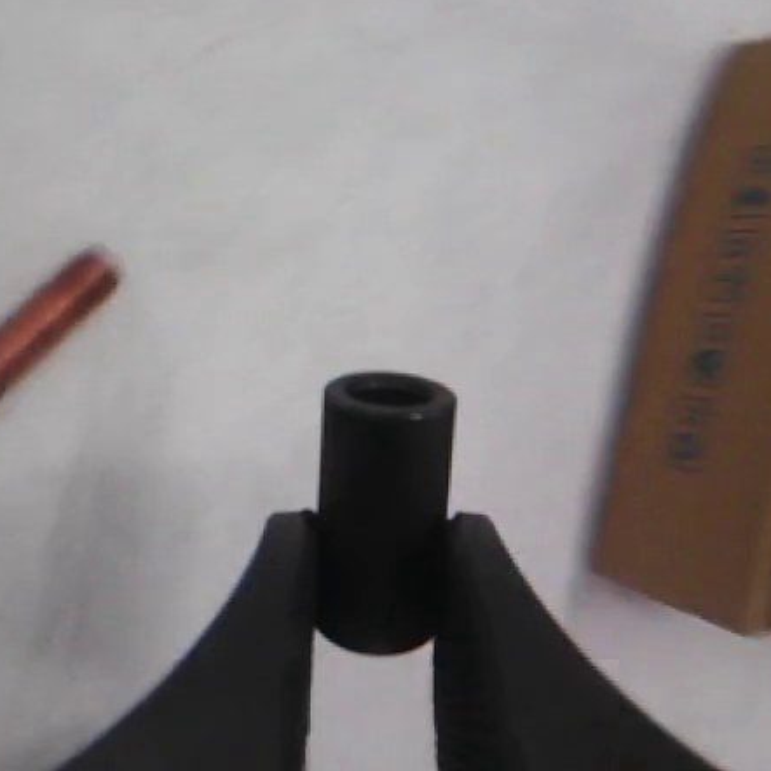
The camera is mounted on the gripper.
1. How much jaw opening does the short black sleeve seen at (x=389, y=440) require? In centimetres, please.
1.6 cm
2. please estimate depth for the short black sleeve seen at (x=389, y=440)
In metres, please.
0.104 m
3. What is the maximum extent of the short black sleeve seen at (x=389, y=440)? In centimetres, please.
3.7 cm
